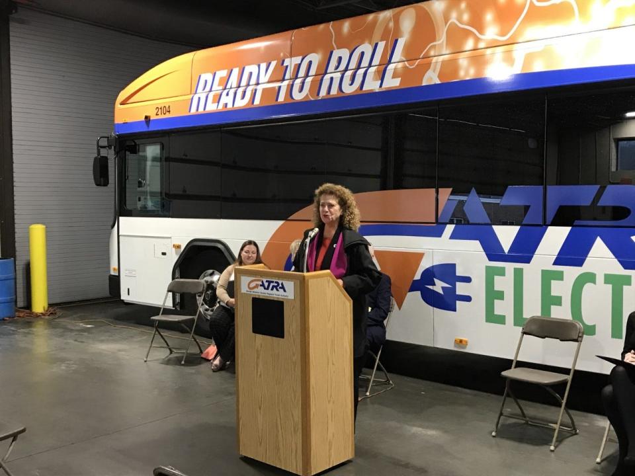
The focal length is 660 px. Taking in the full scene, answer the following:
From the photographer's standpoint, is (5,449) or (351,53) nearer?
(5,449)

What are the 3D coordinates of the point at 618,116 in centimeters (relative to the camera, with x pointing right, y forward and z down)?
(203, 444, -82)

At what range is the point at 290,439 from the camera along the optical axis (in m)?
3.69

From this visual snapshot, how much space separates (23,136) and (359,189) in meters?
6.03

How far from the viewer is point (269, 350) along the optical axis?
12.3ft

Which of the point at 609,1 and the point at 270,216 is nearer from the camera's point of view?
the point at 609,1

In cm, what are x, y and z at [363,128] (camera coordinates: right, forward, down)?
(40, 571, -95)

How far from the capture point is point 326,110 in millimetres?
5938

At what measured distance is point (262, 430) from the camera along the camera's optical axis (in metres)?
3.83

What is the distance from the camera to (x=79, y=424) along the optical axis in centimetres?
471

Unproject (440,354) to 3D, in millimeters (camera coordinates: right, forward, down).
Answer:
(1259, 6734, 1197)

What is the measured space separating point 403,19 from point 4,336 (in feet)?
19.2

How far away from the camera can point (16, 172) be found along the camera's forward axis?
9.45 metres

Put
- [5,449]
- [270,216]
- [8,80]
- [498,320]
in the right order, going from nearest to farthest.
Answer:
[5,449] < [498,320] < [270,216] < [8,80]

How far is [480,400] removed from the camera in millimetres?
5211

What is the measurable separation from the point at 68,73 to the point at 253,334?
7.65 meters

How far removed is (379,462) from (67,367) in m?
3.63

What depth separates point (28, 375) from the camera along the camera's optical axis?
598cm

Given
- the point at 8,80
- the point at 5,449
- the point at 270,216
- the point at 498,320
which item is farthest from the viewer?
the point at 8,80

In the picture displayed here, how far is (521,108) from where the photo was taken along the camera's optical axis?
15.9 feet

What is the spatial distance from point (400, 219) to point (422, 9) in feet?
5.61

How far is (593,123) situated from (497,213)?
932mm

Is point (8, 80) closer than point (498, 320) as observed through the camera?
No
